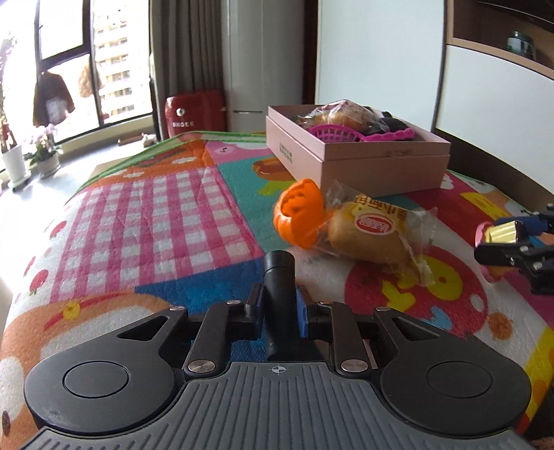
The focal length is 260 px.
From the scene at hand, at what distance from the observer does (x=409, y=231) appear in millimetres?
186

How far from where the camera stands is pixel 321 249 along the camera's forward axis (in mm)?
205

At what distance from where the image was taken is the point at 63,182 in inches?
64.19

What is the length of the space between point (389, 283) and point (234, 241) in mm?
133

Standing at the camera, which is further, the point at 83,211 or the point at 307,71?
the point at 307,71

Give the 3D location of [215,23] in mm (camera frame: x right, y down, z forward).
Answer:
(-276, -890, 841)

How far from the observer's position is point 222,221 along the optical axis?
0.815ft

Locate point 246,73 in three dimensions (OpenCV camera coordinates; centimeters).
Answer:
(-13.0, -61.1, 88.5)

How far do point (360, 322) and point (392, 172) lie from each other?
0.23m

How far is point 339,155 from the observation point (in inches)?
9.38

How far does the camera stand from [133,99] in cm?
228.5

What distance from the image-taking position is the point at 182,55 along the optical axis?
944 millimetres

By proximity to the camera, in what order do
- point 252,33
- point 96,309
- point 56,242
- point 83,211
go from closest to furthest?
1. point 96,309
2. point 56,242
3. point 83,211
4. point 252,33

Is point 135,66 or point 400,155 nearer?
point 400,155

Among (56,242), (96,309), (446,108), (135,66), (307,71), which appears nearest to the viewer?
(96,309)

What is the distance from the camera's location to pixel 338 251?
197mm

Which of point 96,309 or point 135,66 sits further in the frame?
point 135,66

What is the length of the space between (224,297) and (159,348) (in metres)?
0.11

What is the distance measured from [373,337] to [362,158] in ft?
0.66

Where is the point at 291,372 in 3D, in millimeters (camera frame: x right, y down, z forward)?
(3, 37, 60)

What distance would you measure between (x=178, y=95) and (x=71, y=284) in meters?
1.08

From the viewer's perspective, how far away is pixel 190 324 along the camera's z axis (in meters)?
0.09

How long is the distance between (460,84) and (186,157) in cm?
54.3
